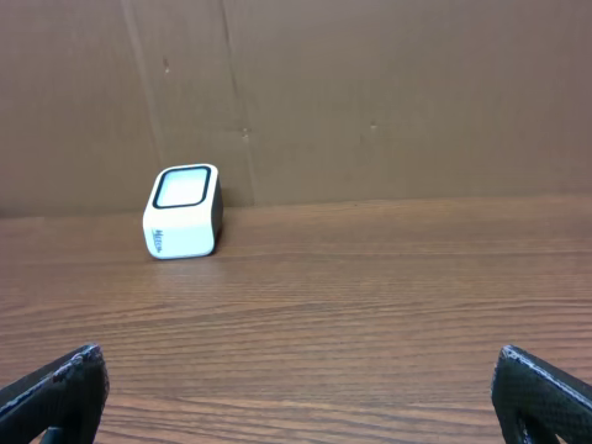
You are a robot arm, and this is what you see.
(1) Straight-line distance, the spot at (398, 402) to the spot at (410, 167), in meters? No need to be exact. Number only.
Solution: 0.39
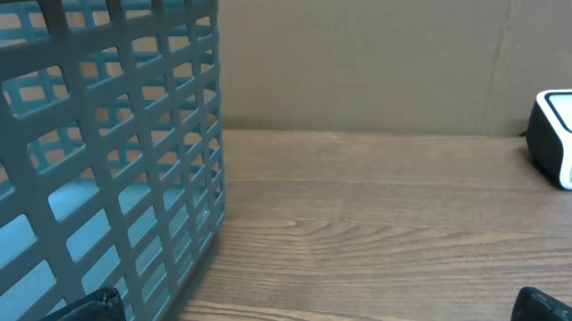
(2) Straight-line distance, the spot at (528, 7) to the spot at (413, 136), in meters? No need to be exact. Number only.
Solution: 0.23
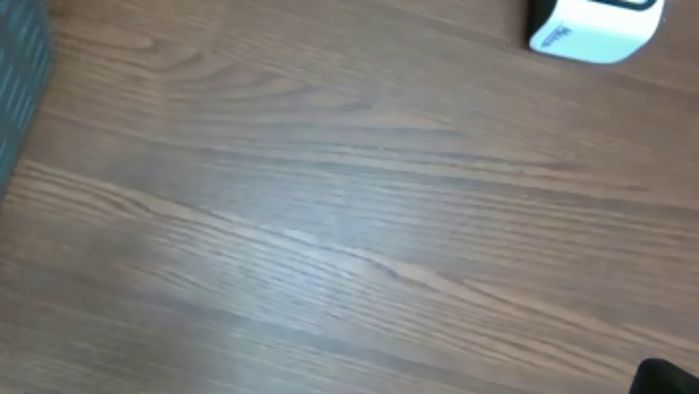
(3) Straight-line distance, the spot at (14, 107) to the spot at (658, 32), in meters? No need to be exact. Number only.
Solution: 0.56
